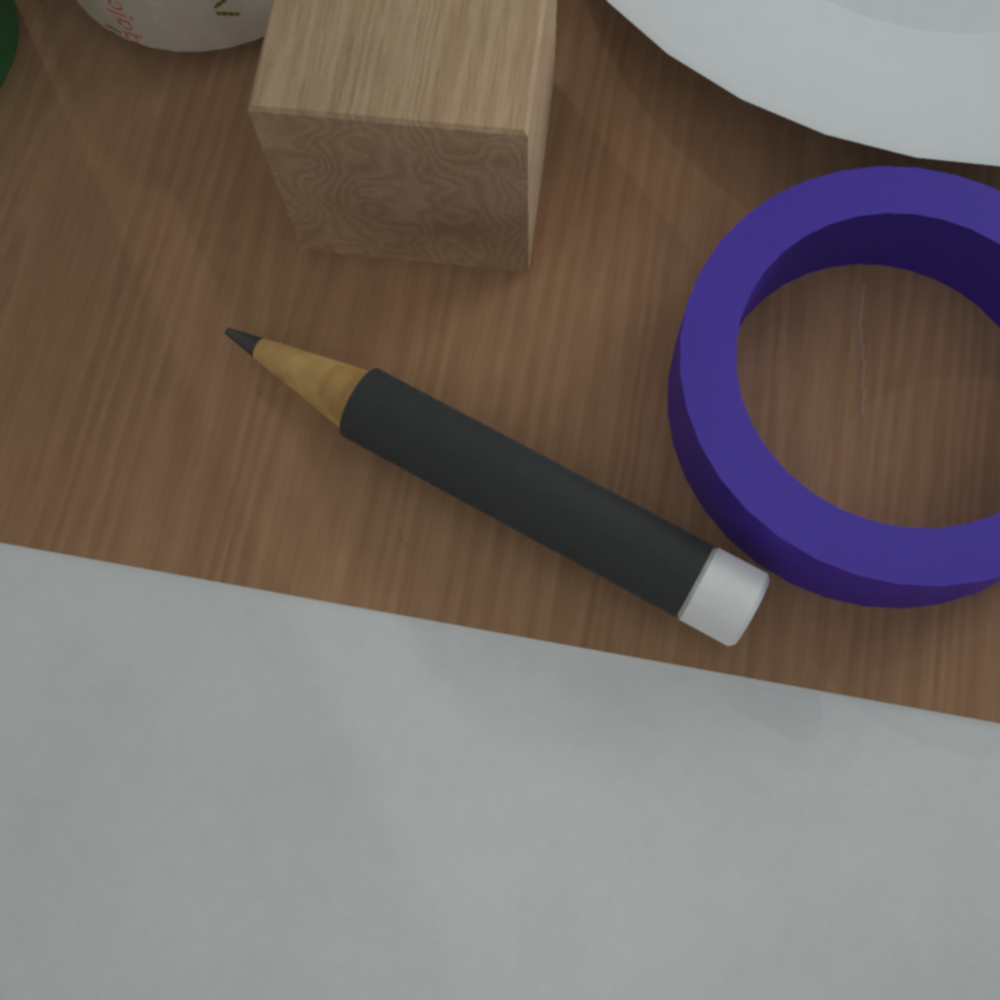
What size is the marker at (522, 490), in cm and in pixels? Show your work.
Actual size ~ 14.0 cm
Edge pixels: (225, 334), (753, 612)
Size in the image = sqrt((753 - 225)**2 + (612 - 334)**2) = 597 px
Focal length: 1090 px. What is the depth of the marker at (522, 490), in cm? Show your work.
Depth = focal length * actual size / size in the image = 1090 * 14.0 / 597 = 25.6 cm
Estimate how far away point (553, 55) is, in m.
0.28
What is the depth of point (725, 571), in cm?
23.6
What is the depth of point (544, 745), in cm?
24.4
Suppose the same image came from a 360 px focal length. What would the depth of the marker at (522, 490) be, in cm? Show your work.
Depth = focal length * actual size / size in the image = 360 * 14.0 / 597 = 8.4 cm
